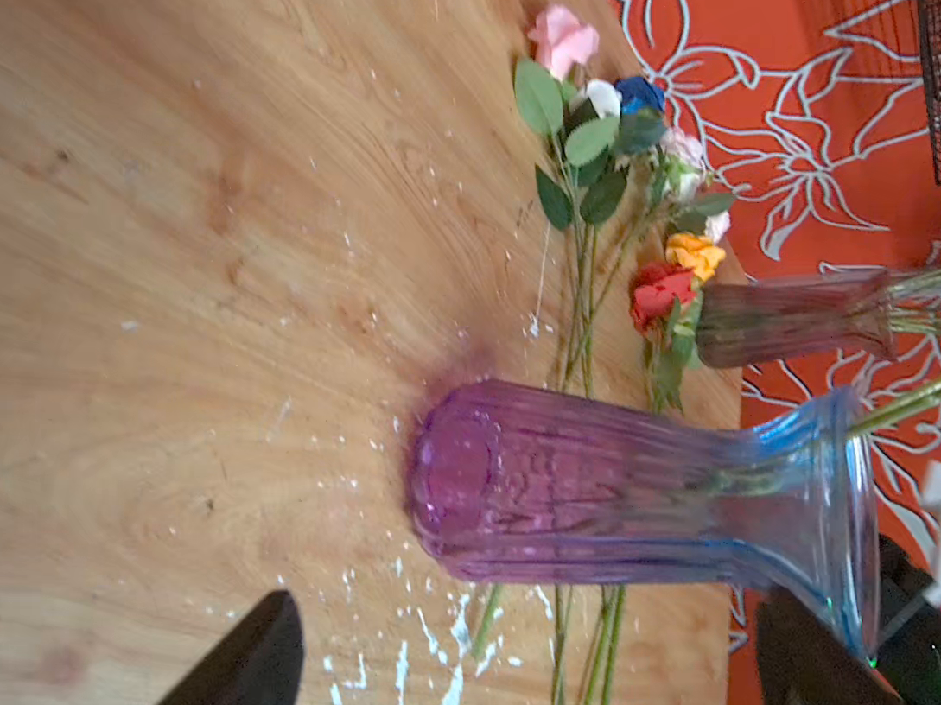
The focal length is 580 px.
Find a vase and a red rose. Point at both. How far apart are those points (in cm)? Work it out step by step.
Vase: at (554, 486), depth ~ 28.3 cm
Red rose: at (664, 285), depth ~ 58.8 cm
Gap in the image plane ~ 15.6 cm
Depth gap = 58.8 - 28.3 = 30.5 cm
Total distance = sqrt(gap in the image plane**2 + depth gap**2) = sqrt(15.6**2 + 30.5**2) = 34.3 cm
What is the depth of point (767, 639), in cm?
8.2
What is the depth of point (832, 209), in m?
0.842
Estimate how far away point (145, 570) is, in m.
0.220
